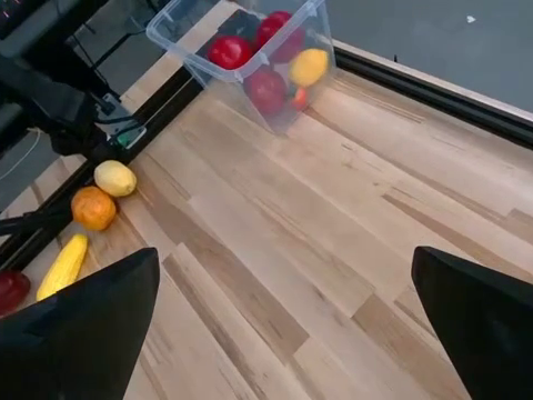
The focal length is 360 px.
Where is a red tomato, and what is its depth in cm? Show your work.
Pixel: (265, 87)
Opposite edges: (252, 102), (283, 79)
Apparent size = √((283 − 252)² + (102 − 79)²) = 39 px
Physical size ≈ 5.2 cm
Distance = focal length × physical size / apparent size = 360 × 5.2 / 39 = 48.0 cm
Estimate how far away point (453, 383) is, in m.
0.331
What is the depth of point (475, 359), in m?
0.081
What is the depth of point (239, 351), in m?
0.423
